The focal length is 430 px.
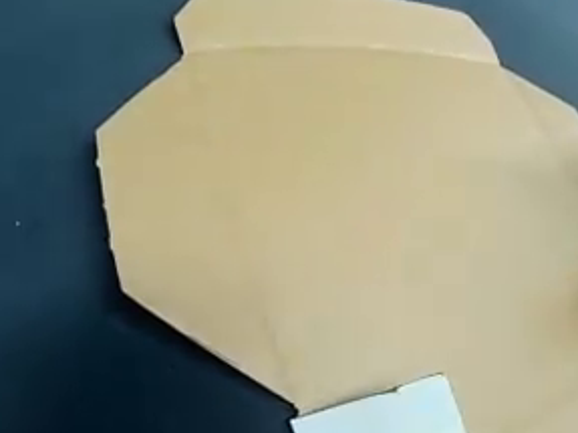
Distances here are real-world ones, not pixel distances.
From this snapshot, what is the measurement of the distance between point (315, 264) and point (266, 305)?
0.067 ft

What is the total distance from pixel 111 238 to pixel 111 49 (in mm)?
88

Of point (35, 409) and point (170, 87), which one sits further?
point (170, 87)

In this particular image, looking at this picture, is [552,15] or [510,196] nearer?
[510,196]

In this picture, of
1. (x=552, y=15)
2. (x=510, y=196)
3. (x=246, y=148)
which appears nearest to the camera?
(x=246, y=148)

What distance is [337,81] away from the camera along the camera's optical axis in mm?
173

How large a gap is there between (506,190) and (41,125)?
189 mm

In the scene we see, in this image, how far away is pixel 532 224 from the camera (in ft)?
0.548

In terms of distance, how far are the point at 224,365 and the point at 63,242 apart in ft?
0.200

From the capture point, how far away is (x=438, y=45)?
0.213m

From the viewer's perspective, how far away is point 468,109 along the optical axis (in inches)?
7.53

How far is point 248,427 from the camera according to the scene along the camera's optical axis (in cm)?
10.3

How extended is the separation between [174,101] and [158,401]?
0.325 feet

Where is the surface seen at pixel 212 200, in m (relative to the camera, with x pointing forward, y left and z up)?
(0.131, 0.024, 0.005)

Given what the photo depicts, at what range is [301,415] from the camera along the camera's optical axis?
106 mm

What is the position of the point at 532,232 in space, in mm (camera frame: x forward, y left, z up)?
(165, -105, -4)

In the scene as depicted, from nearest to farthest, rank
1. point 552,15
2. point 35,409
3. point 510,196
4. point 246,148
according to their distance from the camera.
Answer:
1. point 35,409
2. point 246,148
3. point 510,196
4. point 552,15

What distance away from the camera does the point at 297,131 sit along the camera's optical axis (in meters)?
0.153

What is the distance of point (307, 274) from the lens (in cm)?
12.7

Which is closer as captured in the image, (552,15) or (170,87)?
(170,87)

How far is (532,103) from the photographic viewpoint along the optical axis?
216 millimetres

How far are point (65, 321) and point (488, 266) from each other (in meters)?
0.146

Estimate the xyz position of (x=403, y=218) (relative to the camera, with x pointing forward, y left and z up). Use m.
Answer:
(0.147, -0.040, 0.000)
